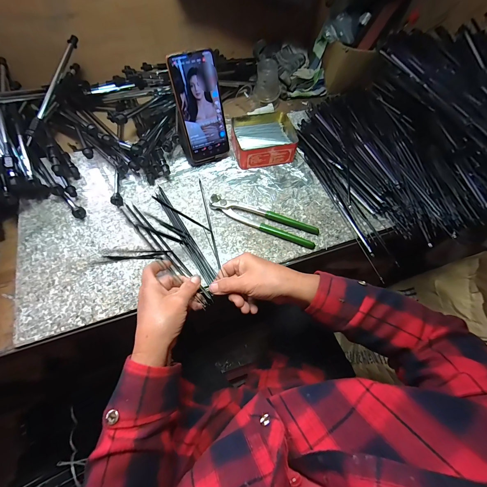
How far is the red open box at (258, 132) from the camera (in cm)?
50.3
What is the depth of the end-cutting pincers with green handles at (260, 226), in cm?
43.3
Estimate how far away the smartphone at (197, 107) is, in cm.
42.8
